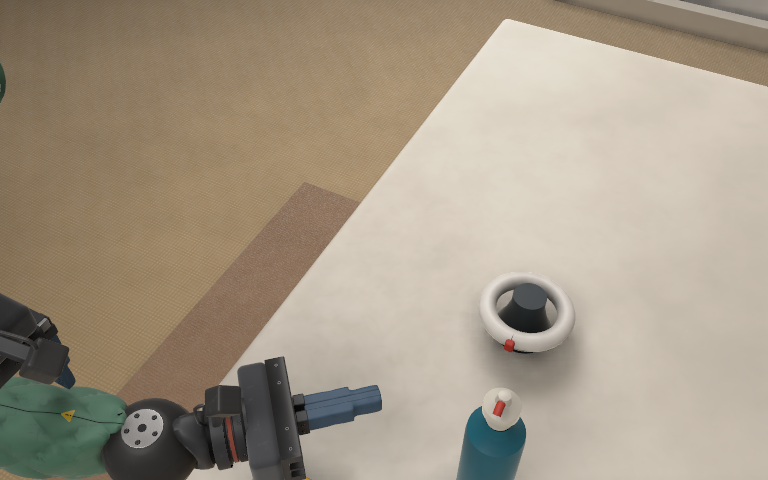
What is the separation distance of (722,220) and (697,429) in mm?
391

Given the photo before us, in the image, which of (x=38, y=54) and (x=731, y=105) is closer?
(x=731, y=105)

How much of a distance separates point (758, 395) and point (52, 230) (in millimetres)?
1960

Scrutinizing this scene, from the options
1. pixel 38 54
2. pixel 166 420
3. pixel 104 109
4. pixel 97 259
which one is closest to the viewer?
pixel 166 420

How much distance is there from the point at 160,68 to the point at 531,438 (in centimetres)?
234.2

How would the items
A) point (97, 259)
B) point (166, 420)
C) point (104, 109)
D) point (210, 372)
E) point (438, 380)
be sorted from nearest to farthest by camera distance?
point (166, 420), point (438, 380), point (210, 372), point (97, 259), point (104, 109)

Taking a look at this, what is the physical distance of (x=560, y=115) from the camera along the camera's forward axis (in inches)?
52.42

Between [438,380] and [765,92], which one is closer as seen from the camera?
[438,380]

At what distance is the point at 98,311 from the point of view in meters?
1.995

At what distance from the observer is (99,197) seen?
2.303 m

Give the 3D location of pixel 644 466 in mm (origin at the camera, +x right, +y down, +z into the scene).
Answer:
(309, 268, 867)

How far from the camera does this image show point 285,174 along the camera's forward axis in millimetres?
2383

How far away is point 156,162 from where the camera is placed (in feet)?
7.936

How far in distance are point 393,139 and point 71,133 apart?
3.640 ft

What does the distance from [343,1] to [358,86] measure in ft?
2.064

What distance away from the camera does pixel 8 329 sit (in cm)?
55.7

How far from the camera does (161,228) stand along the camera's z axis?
7.257ft

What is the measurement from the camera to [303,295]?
104.0 centimetres

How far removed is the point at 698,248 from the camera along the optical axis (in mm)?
1108

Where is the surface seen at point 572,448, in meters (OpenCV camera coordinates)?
(0.227, 0.251, 0.882)

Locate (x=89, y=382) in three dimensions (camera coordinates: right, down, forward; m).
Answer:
(-0.742, 0.359, 1.842)

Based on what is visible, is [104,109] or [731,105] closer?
[731,105]

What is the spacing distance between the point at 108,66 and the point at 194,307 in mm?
1285
